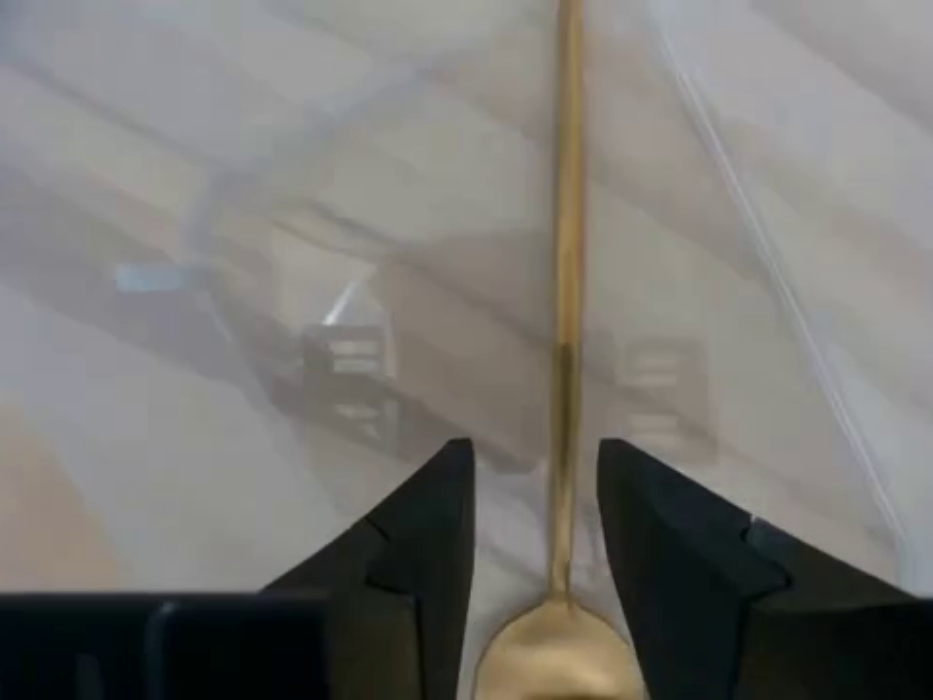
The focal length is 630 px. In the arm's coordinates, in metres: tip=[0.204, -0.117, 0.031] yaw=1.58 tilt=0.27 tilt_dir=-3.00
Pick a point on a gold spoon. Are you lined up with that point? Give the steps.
Gold spoon: at (560, 350)
Where the gripper would land: (536, 414)
Offset right in the image ≈ 0.005 m
Offset up in the image ≈ 0.015 m
Image right, in the arm's axes = (cos(yaw), sin(yaw)) = (cos(1.58), sin(1.58)) = (-0.009, 1.000)
Image up, in the arm's axes = (-sin(yaw), cos(yaw)) = (-1.000, -0.009)
Move = offset right × image right + offset up × image up = 0.005 × (-0.009, 1.000) + 0.015 × (-1.000, -0.009) = (-0.015, 0.005) m
Target = tip + move = (0.204, -0.117) + (-0.015, 0.005) = (0.189, -0.112) m
Length of the move = √((-0.015)² + 0.005²) = 0.016 m
Lined up (within 0.02 m)? 0.016 < 0.02, so yes
